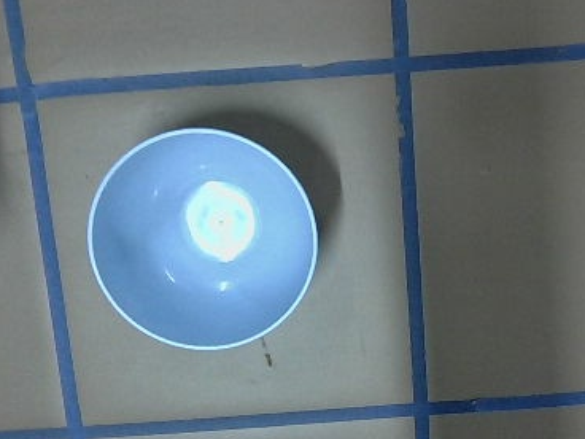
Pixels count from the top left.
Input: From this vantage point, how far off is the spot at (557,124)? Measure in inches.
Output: 18.0 inches
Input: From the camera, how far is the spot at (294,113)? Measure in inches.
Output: 18.6 inches
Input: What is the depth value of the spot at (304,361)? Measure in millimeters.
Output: 514 millimeters
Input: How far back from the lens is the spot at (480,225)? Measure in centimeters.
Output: 48.1 centimeters
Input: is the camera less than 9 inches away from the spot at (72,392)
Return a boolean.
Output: false
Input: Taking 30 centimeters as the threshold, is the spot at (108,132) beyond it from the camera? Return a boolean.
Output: true
